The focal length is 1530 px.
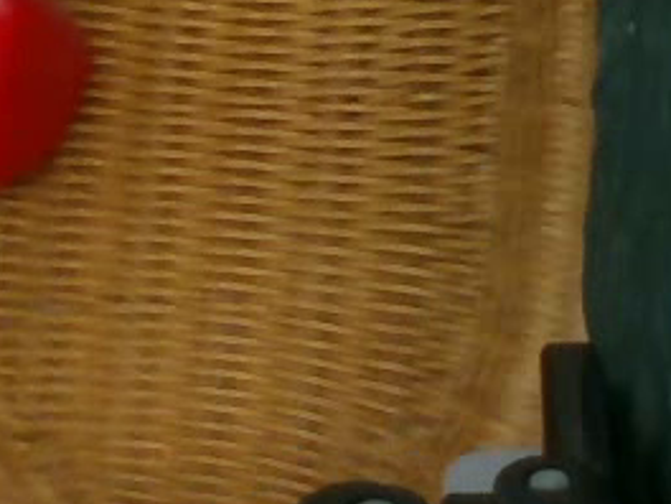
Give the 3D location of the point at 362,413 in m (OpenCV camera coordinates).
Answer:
(0.007, 0.045, 0.426)

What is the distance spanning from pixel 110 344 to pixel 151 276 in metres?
0.024

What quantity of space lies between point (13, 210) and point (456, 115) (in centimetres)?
14.9

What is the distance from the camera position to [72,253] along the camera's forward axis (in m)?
0.476

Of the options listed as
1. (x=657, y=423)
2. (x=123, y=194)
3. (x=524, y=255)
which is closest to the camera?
(x=657, y=423)

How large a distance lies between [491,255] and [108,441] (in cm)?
13.3

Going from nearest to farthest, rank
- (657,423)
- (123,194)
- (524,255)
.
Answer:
(657,423) < (524,255) < (123,194)

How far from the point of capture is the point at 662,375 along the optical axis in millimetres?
165

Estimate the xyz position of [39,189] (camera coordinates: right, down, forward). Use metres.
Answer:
(-0.091, -0.019, 0.483)

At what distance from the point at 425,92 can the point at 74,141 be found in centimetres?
11.6

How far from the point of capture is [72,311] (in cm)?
47.4

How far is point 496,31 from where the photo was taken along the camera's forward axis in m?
0.422

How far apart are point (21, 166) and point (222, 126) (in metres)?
0.059

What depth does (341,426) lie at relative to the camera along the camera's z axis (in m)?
0.429

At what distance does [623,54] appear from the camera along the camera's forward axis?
0.547 feet

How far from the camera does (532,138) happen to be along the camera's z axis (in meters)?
0.403

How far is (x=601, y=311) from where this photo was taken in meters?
0.174

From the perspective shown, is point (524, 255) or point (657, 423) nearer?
point (657, 423)

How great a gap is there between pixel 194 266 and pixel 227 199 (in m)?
0.022

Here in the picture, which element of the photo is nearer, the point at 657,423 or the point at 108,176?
the point at 657,423

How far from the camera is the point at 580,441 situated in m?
0.159

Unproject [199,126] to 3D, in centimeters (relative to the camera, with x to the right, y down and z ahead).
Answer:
(-4.0, -3.8, 46.2)
